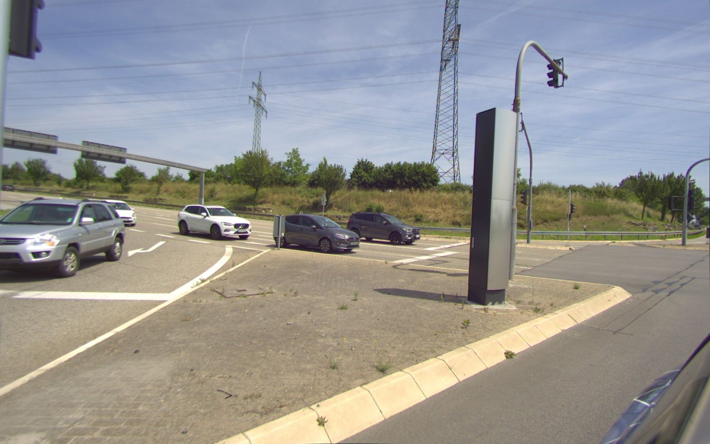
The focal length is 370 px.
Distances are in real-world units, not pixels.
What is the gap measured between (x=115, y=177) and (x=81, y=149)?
37650mm

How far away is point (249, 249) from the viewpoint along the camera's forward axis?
1465cm

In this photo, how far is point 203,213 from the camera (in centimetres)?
1858

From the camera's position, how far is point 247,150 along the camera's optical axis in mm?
52099

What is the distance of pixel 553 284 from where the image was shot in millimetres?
7678

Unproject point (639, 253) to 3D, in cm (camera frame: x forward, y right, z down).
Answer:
(1840, 1448, 171)

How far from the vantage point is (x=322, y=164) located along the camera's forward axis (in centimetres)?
4654

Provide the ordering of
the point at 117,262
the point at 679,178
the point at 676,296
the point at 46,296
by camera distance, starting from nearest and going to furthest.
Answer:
the point at 46,296 < the point at 676,296 < the point at 117,262 < the point at 679,178

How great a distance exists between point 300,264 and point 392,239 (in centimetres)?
1103

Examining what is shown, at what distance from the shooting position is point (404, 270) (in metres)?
9.14

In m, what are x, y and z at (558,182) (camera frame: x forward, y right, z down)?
(46.98, 26.60, -4.31)

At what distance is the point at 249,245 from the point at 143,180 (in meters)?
70.6

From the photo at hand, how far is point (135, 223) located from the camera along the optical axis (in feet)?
80.7

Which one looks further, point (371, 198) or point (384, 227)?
point (371, 198)

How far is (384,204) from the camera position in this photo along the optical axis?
44457 millimetres

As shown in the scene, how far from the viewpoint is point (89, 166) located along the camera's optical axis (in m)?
75.5

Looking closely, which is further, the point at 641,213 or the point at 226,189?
the point at 226,189

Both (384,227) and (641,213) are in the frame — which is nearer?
(384,227)

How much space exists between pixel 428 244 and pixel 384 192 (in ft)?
86.1

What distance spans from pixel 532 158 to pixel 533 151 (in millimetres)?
518

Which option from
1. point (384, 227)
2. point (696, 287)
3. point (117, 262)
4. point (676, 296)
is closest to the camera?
point (676, 296)

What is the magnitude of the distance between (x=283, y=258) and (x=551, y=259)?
423 inches

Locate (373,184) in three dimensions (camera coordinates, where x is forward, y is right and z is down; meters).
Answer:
(48.56, 3.08, -4.20)
